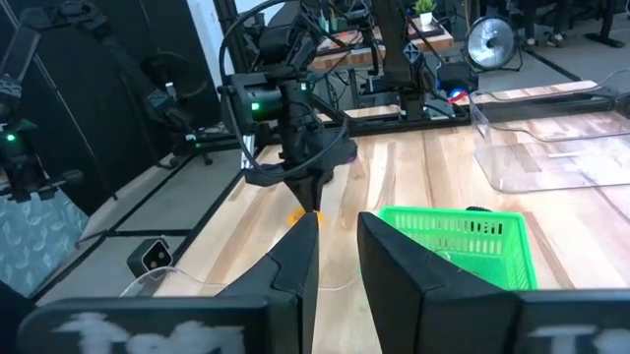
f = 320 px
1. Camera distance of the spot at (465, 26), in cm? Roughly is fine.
343cm
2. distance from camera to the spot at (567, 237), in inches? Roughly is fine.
15in
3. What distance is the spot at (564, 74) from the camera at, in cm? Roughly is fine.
302cm
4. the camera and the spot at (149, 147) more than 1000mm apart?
yes
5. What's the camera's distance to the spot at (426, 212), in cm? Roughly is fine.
38cm
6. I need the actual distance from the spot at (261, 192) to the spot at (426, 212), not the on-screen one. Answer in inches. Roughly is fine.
13in
